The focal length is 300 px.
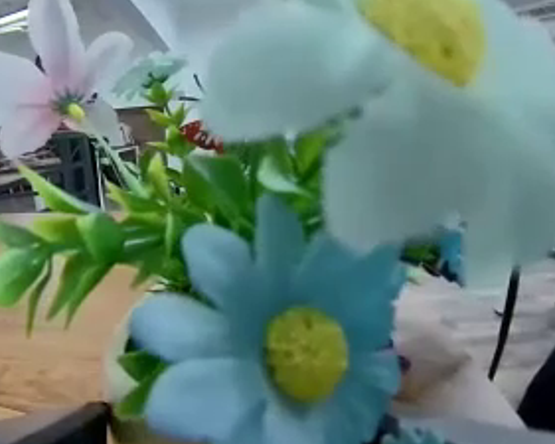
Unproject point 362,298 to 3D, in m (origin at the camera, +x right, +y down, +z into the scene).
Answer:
(0.026, 0.023, 0.090)

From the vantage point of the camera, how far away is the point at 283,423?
2.86 inches

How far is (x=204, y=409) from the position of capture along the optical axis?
0.067m

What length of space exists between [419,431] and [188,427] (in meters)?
0.073

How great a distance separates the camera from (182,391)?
0.067 m

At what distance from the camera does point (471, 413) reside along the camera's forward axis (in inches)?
6.47

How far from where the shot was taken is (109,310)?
0.235 metres

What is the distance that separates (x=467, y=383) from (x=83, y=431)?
0.797 feet

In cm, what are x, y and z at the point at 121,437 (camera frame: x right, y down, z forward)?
(-5.7, 8.4, 8.7)

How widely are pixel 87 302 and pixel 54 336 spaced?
0.181 ft

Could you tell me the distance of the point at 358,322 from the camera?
89 mm

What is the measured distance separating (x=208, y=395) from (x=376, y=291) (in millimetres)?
58

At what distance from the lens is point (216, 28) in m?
3.931

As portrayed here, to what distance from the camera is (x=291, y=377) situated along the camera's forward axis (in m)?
0.078

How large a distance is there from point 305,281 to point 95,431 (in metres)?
0.092

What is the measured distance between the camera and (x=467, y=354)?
0.732 ft

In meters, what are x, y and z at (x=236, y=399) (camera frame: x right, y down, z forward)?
(-0.010, 0.048, 0.071)

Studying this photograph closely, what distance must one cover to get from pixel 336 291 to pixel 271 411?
1.57 inches
